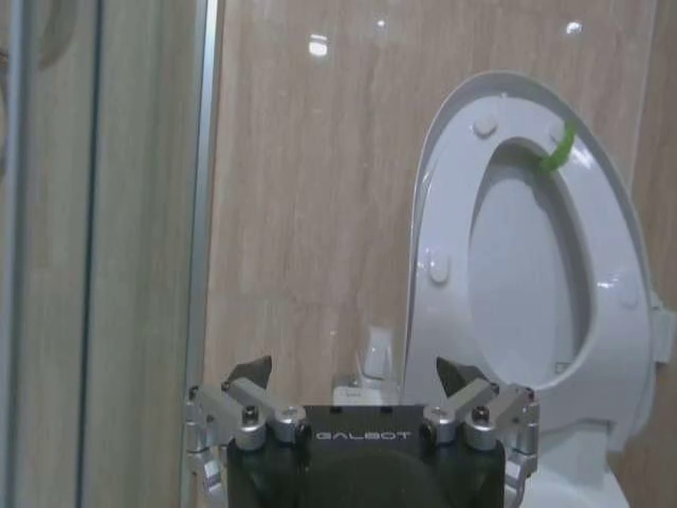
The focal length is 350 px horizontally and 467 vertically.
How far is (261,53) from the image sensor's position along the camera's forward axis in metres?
0.804

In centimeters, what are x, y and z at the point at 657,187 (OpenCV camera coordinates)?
(77.0, -12.3, 81.9)

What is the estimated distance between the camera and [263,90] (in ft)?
2.641

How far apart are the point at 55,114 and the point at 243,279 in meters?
0.474

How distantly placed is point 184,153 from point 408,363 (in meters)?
0.558

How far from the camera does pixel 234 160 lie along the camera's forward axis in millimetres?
800

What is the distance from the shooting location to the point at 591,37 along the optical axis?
2.736 feet

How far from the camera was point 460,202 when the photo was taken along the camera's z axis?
0.534m

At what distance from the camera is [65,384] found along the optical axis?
0.430m

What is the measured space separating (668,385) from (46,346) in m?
1.138

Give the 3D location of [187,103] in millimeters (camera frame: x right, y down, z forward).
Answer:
(-322, -242, 721)

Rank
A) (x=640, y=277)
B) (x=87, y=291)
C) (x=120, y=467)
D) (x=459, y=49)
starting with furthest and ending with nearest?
(x=459, y=49) > (x=120, y=467) > (x=640, y=277) > (x=87, y=291)

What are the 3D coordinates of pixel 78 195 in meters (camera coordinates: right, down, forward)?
(-0.314, -0.054, 0.409)

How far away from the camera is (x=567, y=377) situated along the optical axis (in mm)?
511

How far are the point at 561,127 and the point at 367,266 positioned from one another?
447 millimetres

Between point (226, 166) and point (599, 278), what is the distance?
2.436 ft

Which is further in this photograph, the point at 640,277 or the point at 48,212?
the point at 640,277

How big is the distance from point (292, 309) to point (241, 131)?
337 mm

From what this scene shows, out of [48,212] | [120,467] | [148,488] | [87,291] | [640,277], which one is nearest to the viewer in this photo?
[48,212]

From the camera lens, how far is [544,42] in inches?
32.62

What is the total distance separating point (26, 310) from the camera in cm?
35.6

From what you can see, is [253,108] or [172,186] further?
[253,108]
